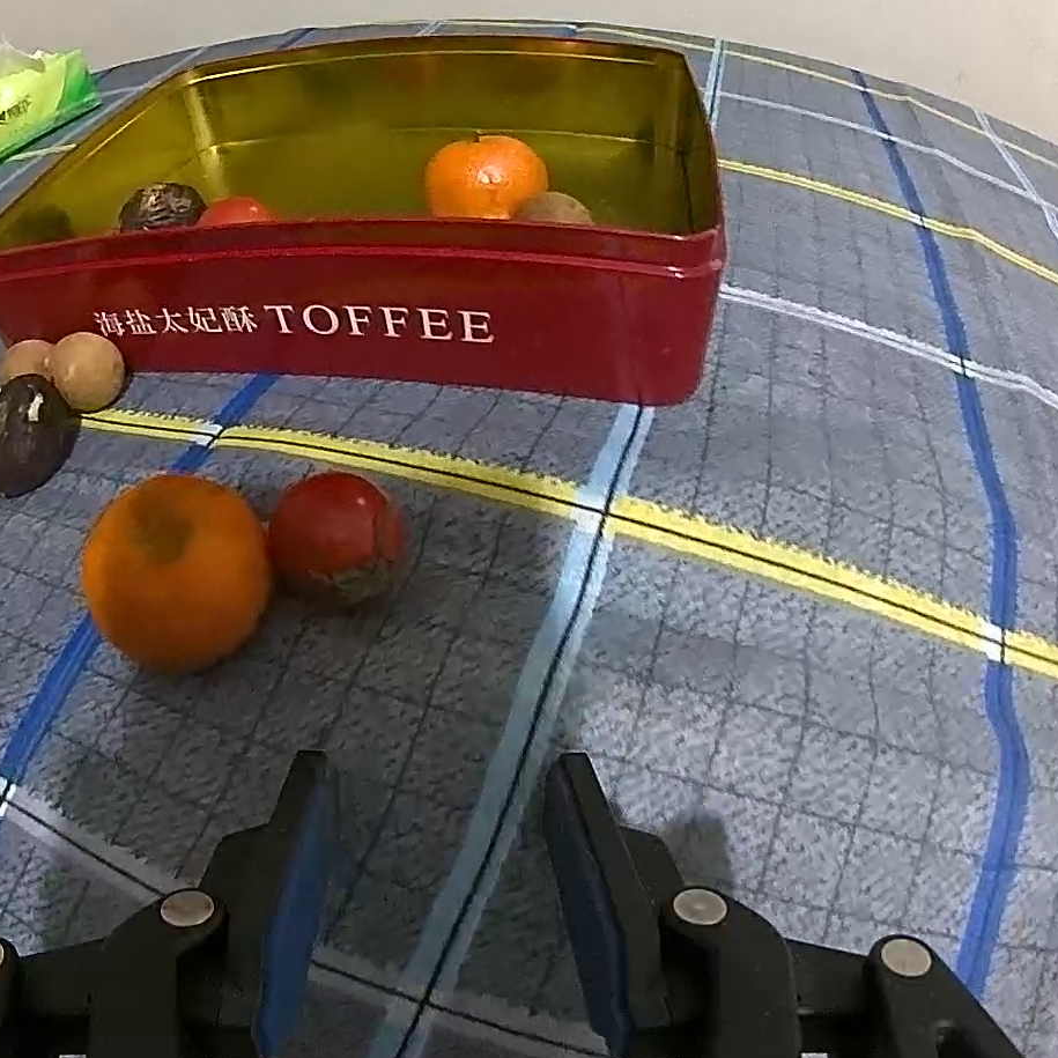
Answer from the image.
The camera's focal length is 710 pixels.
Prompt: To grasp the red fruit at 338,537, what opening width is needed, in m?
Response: 0.029 meters.

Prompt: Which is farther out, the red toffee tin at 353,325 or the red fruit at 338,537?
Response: The red toffee tin.

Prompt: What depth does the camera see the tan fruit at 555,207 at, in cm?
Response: 19.5 centimeters.

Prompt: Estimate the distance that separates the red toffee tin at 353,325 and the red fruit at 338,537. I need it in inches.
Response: 2.8 inches.

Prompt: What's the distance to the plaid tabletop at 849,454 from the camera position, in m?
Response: 0.164 meters.

